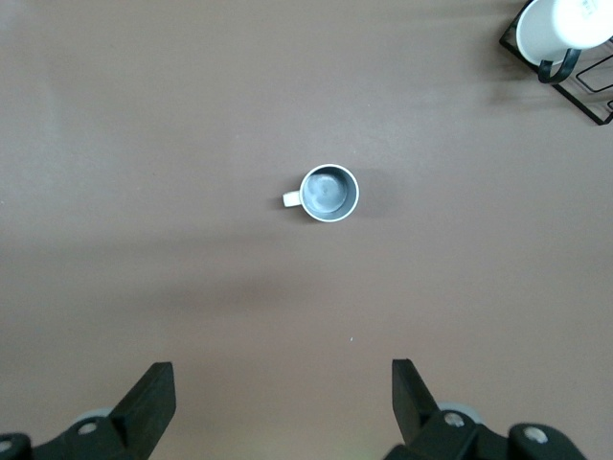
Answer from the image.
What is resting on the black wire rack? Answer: A white mug with a black handle is on the black wire rack.
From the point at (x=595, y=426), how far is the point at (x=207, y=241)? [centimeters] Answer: 78.7
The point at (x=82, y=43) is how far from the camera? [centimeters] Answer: 57.5
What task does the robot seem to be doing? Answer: It seems to be getting ready to pick up a small mug, perhaps to put it on the rack.
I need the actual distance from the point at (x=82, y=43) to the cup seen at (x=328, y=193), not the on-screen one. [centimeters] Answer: 45.1
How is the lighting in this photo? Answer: The lighting is fairly soft and even, with faint shadows and some dull reflections on the surface.
